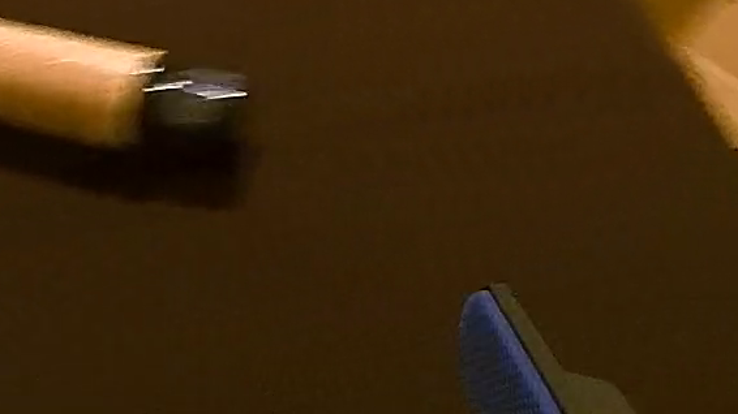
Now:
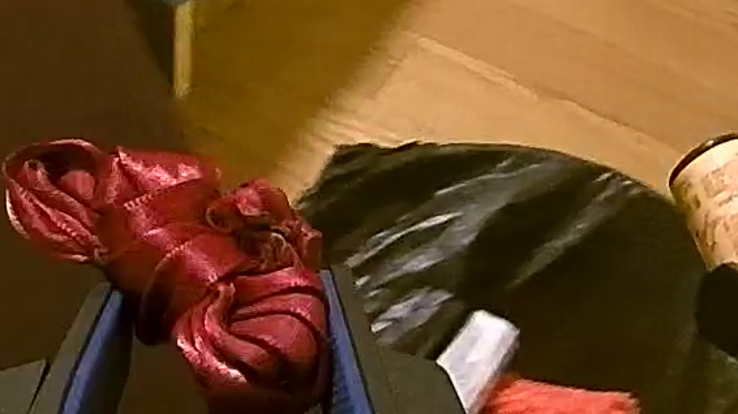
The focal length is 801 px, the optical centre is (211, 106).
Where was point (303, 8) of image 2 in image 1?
hidden
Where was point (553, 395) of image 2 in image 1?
out of view
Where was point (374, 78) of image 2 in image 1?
hidden
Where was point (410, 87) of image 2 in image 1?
hidden
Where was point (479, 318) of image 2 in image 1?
out of view
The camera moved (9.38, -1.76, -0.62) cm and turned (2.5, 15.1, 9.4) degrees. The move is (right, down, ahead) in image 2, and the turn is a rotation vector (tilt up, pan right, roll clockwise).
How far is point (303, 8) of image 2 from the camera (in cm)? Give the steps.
Same point in image 1: hidden, so can't triangulate
Depth by eye ≈ 125.8 cm
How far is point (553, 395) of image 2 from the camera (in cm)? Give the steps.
Same point in image 1: out of view, so can't triangulate
Depth by eye ≈ 34.8 cm
